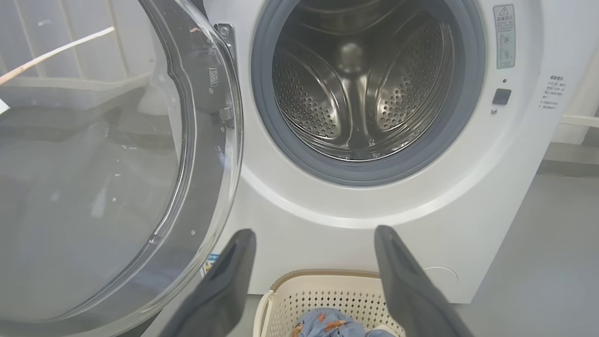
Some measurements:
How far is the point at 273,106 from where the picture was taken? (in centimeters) 45.5 cm
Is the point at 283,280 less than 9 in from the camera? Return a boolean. false
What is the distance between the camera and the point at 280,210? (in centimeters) 51.9 cm
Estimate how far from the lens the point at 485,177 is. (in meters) 0.462 m
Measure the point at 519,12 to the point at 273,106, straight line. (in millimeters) 350 mm
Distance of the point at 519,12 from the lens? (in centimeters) 36.7 cm
